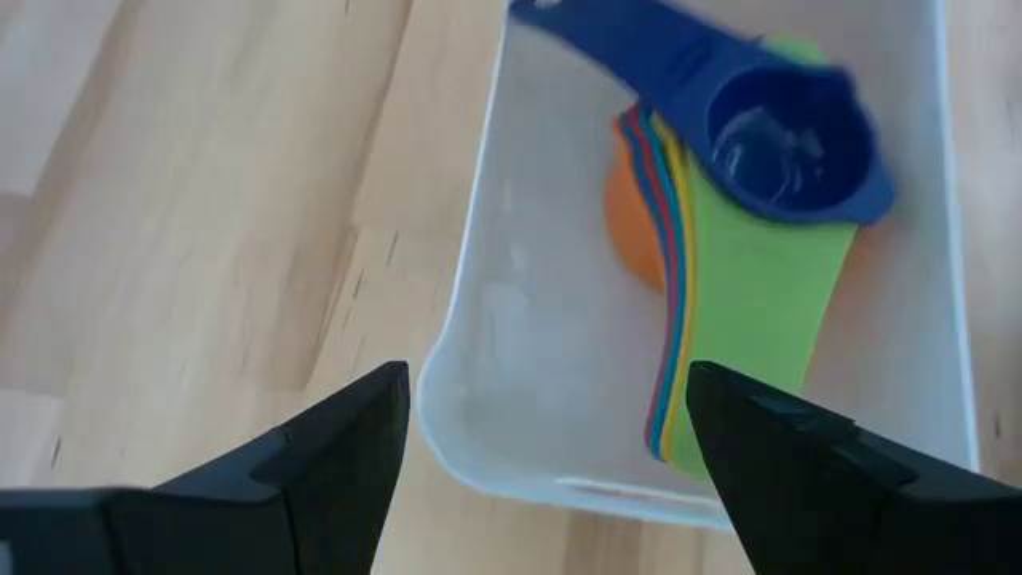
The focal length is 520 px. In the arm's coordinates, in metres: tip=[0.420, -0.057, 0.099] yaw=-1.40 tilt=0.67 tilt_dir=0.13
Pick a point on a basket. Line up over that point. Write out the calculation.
Basket: at (511, 334)
Where the gripper would land: (523, 419)
Error right in the image ~ -0.005 m
Error up in the image ~ 0.034 m
Image right, in the arm's axes = (cos(yaw), sin(yaw)) = (cos(-1.40), sin(-1.40)) = (0.170, -0.985)
Image up, in the arm's axes = (-sin(yaw), cos(yaw)) = (0.985, 0.170)
Move = error right * image right + error up * image up = -0.005 * (0.170, -0.985) + 0.034 * (0.985, 0.170) = (0.033, 0.011) m
Target = tip + move = (0.420, -0.057) + (0.033, 0.011) = (0.453, -0.046) m
Length of the move = sqrt(0.033**2 + 0.011**2) = 0.035 m
Lined up before moving (within 0.02 m)? 0.035 >= 0.02, so no
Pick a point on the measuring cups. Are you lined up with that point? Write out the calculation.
Measuring cups: at (786, 147)
Where the gripper would land: (523, 419)
Error right in the image ~ 0.082 m
Error up in the image ~ 0.081 m
Image right, in the arm's axes = (cos(yaw), sin(yaw)) = (cos(-1.40), sin(-1.40)) = (0.170, -0.985)
Image up, in the arm's axes = (-sin(yaw), cos(yaw)) = (0.985, 0.170)
Move = error right * image right + error up * image up = 0.082 * (0.170, -0.985) + 0.081 * (0.985, 0.170) = (0.094, -0.067) m
Target = tip + move = (0.420, -0.057) + (0.094, -0.067) = (0.514, -0.124) m
Length of the move = sqrt(0.094**2 + (-0.067)**2) = 0.115 m
Lined up (within 0.02 m)? 0.115 >= 0.02, so no
